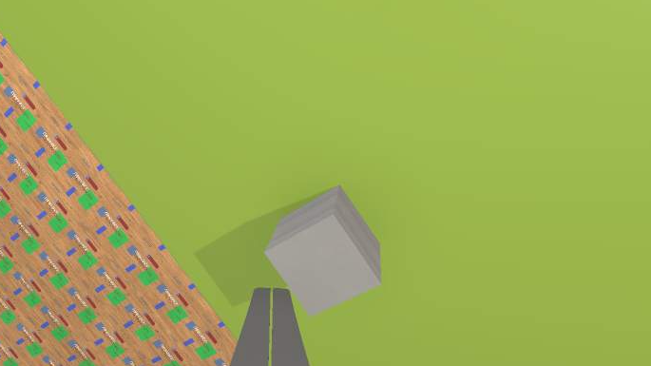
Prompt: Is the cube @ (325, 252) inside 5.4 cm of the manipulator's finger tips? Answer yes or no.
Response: No

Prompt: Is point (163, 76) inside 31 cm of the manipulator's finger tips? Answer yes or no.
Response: Yes

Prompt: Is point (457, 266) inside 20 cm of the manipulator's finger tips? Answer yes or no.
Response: Yes

